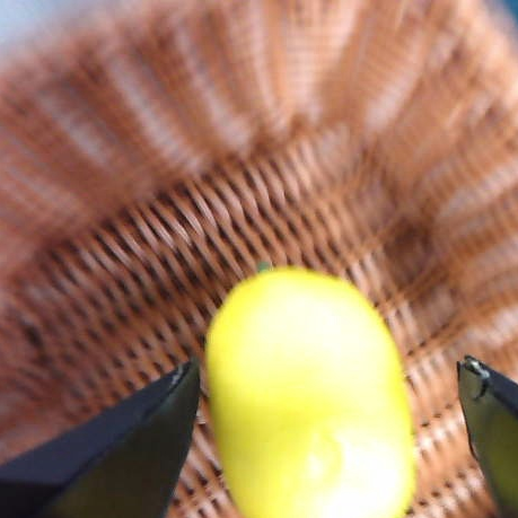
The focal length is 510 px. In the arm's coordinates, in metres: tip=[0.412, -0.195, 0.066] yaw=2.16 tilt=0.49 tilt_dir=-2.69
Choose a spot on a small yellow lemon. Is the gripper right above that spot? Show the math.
Small yellow lemon: pixel (309, 407)
Going straight down, the gripper lands at: (331, 375)
Offset right in the image ≈ -0.006 m
Offset up in the image ≈ -0.007 m
Image right, in the arm's axes = (cos(yaw), sin(yaw)) = (cos(2.16), sin(2.16)) = (-0.556, 0.831)
Image up, in the arm's axes = (-sin(yaw), cos(yaw)) = (-0.831, -0.556)
Move = offset right × image right + offset up × image up = -0.006 × (-0.556, 0.831) + (-0.007) × (-0.831, -0.556) = (0.009, -0.001) m
Goal = tip + move = (0.412, -0.195) + (0.009, -0.001) = (0.421, -0.196) m
Length of the move = √(0.009² + (-0.001)²) = 0.009 m
Lined up (within 0.02 m)? 0.009 < 0.02, so yes
